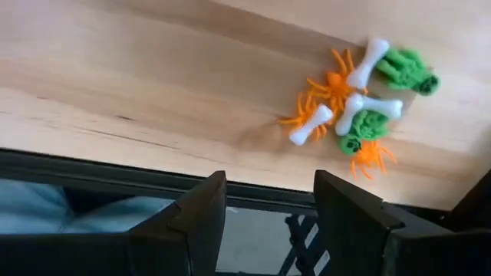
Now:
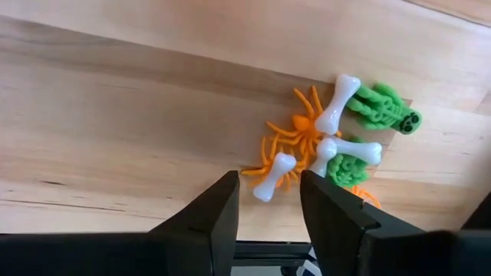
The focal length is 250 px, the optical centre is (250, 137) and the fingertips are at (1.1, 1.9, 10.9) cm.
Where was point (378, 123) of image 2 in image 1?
[401, 83]
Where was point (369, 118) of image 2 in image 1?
[393, 78]
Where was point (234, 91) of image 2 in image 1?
[280, 47]
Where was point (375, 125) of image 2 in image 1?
[398, 85]
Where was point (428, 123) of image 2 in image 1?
[446, 90]
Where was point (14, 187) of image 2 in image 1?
[96, 118]
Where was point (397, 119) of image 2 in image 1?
[417, 81]
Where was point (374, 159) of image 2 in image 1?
[395, 113]
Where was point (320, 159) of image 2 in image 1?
[347, 111]
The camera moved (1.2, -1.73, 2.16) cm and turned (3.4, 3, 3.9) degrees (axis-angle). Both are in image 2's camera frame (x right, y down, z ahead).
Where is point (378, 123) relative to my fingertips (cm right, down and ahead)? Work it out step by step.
Match in image 1: (401, 83)
Lens distortion: small
Corrected for the turn = (401, 83) rotated by (-3.4, -3, -3.9) degrees = (379, 90)
Parallax in y = 90 - 123 = -33 px
Pixels from centre = 90 - 137 = -47 px
Depth = (focal length * move down - pixels from centre * move ahead) / parallax = (250 * (-1.73) - (-47) * 2.16) / (-33) = (-432.5 - (-101.52)) / (-33) = -330.98 / (-33) = 10.0 cm
Right of the camera = (x - centre x) * depth / focal length = (378 - 250) * 10.0 / 250 = 5.1 cm
Down from the camera = (y - centre y) * depth / focal length = (123 - 137) * 10.0 / 250 = -0.6 cm
Offset = (right, down, depth) - fingertips = (5.1, -0.6, 10.0) - (1.1, 1.9, 10.9) = (4.0, -2.5, -0.9) cm
Would closing now pinch that exact spot? no
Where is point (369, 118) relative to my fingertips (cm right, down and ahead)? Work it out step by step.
Match in image 1: (393, 78)
Lens distortion: small
Corrected for the turn = (393, 78) rotated by (-3.4, -3, -3.9) degrees = (371, 86)
Parallax in y = 86 - 118 = -32 px
Pixels from centre = 86 - 137 = -51 px
Depth = (focal length * move down - pixels from centre * move ahead) / parallax = (250 * (-1.73) - (-51) * 2.16) / (-32) = (-432.5 - (-110.16)) / (-32) = -322.34 / (-32) = 10.1 cm
Right of the camera = (x - centre x) * depth / focal length = (369 - 250) * 10.1 / 250 = 4.8 cm
Down from the camera = (y - centre y) * depth / focal length = (118 - 137) * 10.1 / 250 = -0.8 cm
Offset = (right, down, depth) - fingertips = (4.8, -0.8, 10.1) - (1.1, 1.9, 10.9) = (3.7, -2.7, -0.8) cm
Would closing now pinch that exact spot? no
